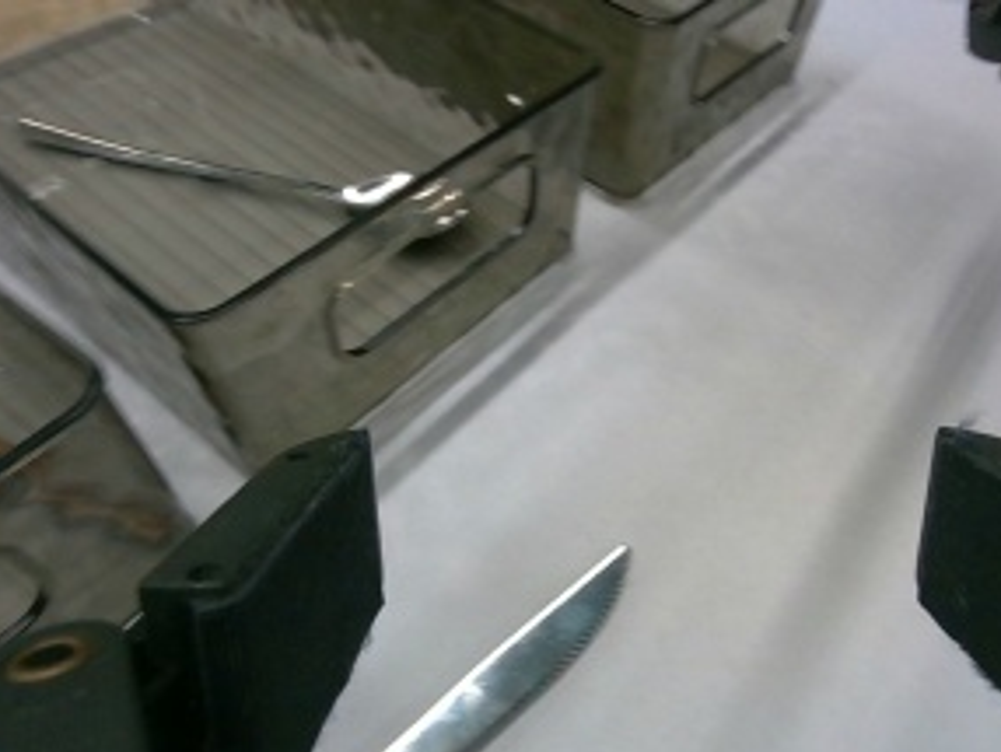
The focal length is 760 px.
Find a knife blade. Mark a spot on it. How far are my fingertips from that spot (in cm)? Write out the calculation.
Where the fingertips would meet: pixel (655, 471), depth ≈ 11.4 cm
Knife blade: pixel (502, 687), depth ≈ 19.9 cm
Forward = object depth − fingertip depth = 19.9 − 11.4 = 8.5 cm
Right of the fingertips ≈ -3.3 cm
Down from the fingertips ≈ 6.3 cm
Straight-line distance = √(forward² + right² + down²) = √(8.5² + (-3.3)² + 6.3²) = 11.1 cm
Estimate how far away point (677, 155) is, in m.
0.33
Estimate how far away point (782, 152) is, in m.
0.35
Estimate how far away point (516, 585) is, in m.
0.22
